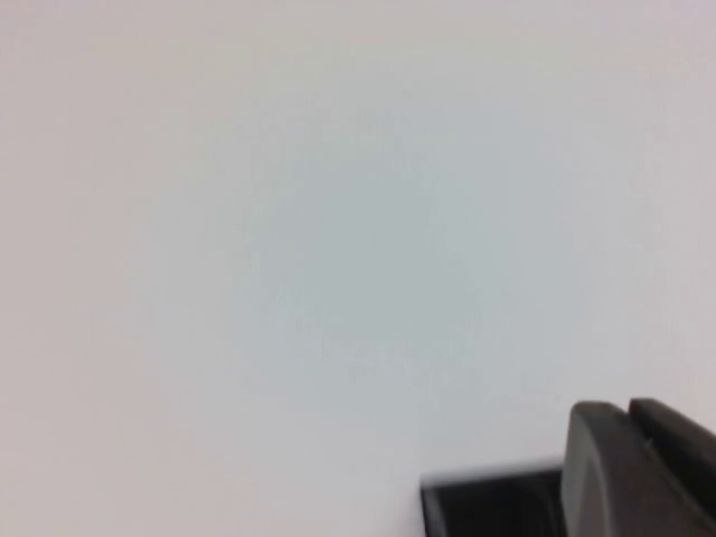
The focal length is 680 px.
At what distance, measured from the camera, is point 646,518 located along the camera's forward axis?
2.95 inches

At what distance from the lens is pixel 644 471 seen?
0.086 meters

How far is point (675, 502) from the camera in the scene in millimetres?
78

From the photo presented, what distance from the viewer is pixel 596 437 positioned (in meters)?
0.096

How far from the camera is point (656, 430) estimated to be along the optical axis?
9.8 cm

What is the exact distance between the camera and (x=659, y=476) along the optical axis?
0.084 meters

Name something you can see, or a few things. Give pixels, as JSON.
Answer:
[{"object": "stand", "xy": [493, 507]}]
